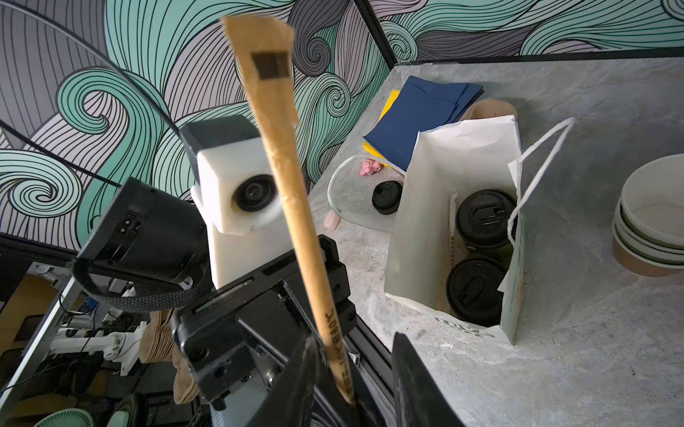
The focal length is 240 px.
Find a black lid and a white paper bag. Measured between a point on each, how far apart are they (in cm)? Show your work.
Black lid: at (388, 190), depth ≈ 63.4 cm
White paper bag: at (469, 157), depth ≈ 33.6 cm
Offset in the image plane ≈ 6.9 cm
Depth offset = 63.4 − 33.6 = 29.8 cm
Distance = √(offset in the image plane² + depth offset²) = √(6.9² + 29.8²) = 30.6 cm
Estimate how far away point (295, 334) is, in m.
0.112
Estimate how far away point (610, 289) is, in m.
0.349
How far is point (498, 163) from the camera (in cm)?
32.6
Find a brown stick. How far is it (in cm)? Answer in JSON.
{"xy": [262, 39], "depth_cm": 5.0}
